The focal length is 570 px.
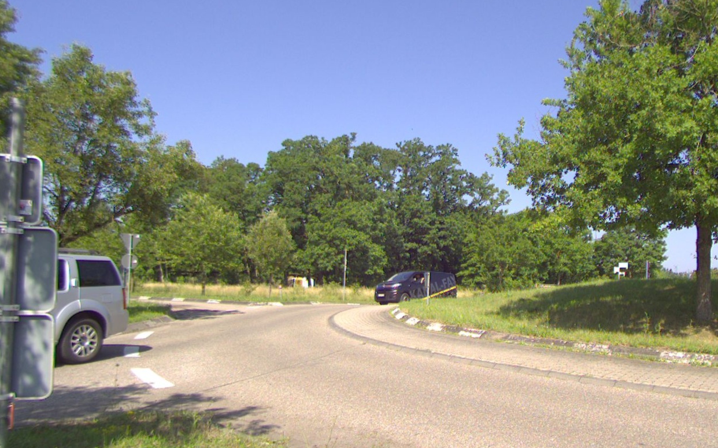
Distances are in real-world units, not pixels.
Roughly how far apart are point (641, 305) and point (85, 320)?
11.6 meters

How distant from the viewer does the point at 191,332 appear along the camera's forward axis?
13.5 meters

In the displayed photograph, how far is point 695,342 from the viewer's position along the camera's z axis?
9.08 meters

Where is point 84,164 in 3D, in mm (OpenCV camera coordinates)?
(-7438, -1527, 16462)

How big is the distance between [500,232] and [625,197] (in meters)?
36.4

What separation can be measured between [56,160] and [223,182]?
61.7 meters

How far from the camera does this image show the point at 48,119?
15.7m

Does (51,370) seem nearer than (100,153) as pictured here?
Yes

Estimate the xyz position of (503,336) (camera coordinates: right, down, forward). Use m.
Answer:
(2.92, 2.17, 11.14)

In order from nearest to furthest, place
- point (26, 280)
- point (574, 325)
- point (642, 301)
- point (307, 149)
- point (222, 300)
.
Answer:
point (26, 280) < point (574, 325) < point (642, 301) < point (222, 300) < point (307, 149)

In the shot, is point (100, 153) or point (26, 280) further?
point (100, 153)

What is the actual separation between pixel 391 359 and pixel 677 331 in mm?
6004

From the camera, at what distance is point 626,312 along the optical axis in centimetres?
1277

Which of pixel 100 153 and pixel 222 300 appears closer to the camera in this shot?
pixel 100 153

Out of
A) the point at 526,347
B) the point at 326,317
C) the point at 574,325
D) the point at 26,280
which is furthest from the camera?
the point at 326,317

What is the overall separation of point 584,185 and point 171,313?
13599mm

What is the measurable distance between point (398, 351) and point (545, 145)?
201 inches

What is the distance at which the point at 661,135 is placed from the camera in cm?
895

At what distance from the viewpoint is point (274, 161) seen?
71.9 meters

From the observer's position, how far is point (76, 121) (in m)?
16.8

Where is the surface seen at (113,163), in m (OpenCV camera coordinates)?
(-6.51, -1.53, 16.03)

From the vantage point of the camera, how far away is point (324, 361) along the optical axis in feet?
30.1

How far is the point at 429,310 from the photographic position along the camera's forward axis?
48.9 feet
